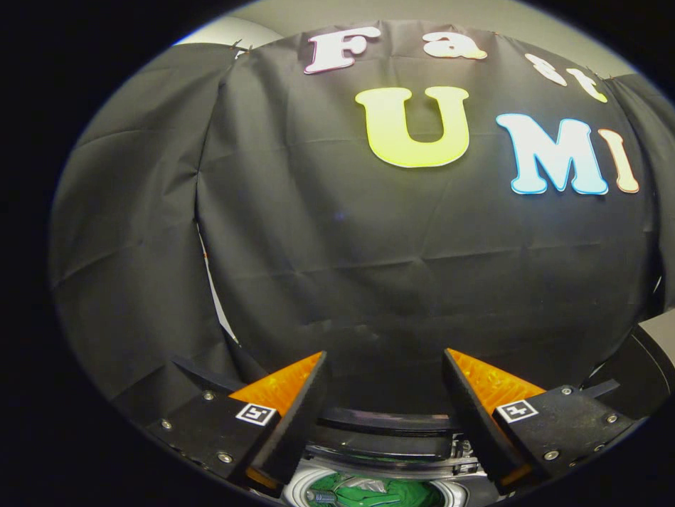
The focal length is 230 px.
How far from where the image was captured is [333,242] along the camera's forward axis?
57.9 cm

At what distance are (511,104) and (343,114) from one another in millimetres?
510

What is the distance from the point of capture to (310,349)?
0.610 metres

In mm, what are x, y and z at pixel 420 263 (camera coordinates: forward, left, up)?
(557, -207, -27)

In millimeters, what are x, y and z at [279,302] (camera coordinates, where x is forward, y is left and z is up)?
(592, 158, -145)

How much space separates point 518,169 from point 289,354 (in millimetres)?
885

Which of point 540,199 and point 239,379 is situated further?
point 239,379

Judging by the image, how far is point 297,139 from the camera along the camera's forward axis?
554 mm

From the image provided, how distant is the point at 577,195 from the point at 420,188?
1.612 ft

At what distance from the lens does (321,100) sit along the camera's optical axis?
54.3 centimetres

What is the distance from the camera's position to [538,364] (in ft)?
1.611

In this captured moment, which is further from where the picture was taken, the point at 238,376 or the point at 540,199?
the point at 238,376

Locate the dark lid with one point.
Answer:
[384,424]

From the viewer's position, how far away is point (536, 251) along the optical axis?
465 millimetres

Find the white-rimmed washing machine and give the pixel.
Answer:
[384, 452]

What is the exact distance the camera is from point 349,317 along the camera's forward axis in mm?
601

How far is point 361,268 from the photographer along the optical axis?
1.898 feet

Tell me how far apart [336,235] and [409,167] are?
10.70 inches
